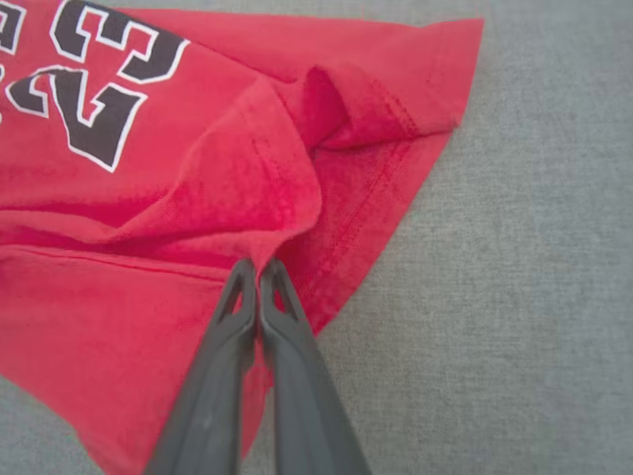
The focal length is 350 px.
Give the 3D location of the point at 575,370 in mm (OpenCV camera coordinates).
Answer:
(91, 47, 129)

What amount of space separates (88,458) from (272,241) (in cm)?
12.2

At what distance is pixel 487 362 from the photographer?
0.132 metres

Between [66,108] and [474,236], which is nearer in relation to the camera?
[474,236]

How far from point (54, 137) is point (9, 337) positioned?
10.6cm

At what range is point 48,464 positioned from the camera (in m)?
0.131

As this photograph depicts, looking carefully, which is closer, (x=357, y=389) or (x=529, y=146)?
(x=357, y=389)

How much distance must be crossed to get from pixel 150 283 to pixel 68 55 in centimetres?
14.7

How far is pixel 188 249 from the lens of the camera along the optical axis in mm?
149

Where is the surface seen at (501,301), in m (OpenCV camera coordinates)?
(0.069, 0.024, 0.138)

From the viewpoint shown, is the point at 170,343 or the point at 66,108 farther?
the point at 66,108

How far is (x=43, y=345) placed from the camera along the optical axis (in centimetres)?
14.2

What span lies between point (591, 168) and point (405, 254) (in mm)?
81

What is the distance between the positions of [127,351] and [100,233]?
5.6 cm

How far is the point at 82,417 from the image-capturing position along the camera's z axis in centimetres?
13.1

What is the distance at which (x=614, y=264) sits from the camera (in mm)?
139

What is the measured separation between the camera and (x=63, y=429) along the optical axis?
5.31 inches

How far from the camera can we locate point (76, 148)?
0.171 m

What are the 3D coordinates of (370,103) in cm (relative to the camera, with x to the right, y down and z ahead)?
(2.2, -5.5, 15.2)

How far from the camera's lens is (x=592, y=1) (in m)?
0.187
